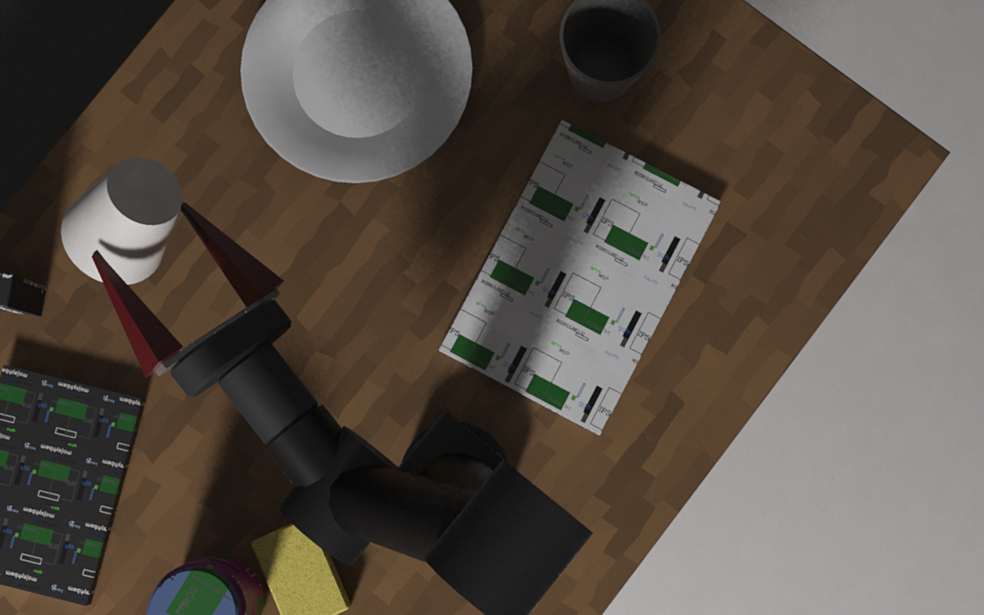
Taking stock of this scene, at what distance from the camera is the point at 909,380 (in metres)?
2.082

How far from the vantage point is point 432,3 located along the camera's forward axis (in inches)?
50.01

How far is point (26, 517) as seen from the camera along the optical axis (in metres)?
1.222

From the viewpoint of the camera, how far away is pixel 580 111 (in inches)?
50.19

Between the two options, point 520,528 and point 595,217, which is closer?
point 520,528

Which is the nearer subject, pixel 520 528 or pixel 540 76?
pixel 520 528

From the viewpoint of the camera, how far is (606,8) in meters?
1.212

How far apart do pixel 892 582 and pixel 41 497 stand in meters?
1.331

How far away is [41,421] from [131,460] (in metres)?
0.088

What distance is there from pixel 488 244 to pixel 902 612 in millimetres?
1127

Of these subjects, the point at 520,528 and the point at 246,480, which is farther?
the point at 246,480

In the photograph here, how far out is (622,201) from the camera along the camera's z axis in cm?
125.5

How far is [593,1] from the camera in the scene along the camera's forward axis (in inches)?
46.94

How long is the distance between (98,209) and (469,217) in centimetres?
35.9

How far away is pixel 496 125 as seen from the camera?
50.16 inches

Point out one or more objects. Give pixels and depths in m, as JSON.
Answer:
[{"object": "plate", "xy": [356, 83], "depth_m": 1.275}, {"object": "sponge", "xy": [300, 574], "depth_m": 1.205}]

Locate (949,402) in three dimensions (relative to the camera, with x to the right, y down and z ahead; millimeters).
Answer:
(702, 146, 2078)

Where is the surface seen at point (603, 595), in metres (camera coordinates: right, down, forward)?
(0.101, 0.261, 1.228)
